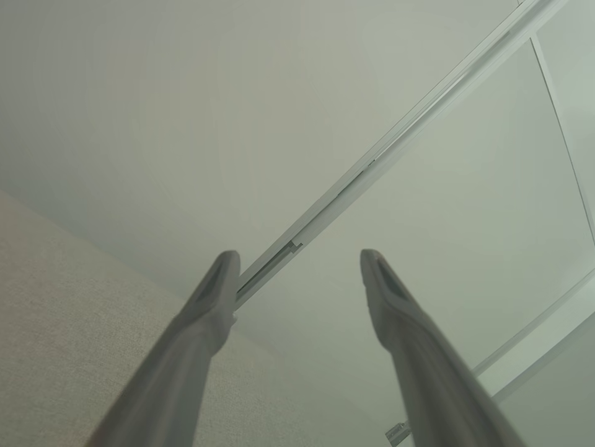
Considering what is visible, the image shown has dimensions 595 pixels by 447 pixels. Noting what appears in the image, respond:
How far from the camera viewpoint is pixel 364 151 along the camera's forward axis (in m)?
0.720

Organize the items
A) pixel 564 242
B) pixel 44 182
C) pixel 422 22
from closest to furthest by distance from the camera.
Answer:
pixel 44 182 → pixel 422 22 → pixel 564 242

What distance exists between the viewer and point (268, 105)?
0.623m

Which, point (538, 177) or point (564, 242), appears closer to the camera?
point (538, 177)

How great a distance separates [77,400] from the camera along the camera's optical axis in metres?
0.215

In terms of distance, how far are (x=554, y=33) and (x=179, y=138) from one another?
2.940 feet

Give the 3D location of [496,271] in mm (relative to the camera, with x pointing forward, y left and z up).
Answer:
(989, -666, -161)

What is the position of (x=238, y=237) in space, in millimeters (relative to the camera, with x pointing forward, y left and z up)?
(717, 137, -34)

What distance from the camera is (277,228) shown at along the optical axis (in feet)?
2.420

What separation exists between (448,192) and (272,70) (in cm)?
55.3

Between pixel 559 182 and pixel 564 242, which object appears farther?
pixel 564 242

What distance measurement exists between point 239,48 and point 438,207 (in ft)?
2.046

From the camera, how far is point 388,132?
715 millimetres

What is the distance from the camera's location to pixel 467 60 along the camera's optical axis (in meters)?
0.682

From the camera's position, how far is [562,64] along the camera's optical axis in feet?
2.422

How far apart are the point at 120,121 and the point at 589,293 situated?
1.654m

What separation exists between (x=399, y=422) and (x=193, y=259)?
1099 millimetres

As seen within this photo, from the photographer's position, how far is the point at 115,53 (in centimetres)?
51.9

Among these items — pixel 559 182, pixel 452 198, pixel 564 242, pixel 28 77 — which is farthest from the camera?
pixel 564 242

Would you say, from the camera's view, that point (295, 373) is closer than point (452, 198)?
Yes

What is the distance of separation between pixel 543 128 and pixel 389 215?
0.498m

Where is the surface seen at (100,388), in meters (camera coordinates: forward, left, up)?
(0.236, 0.157, -0.132)

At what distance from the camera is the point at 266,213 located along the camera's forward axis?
0.714m
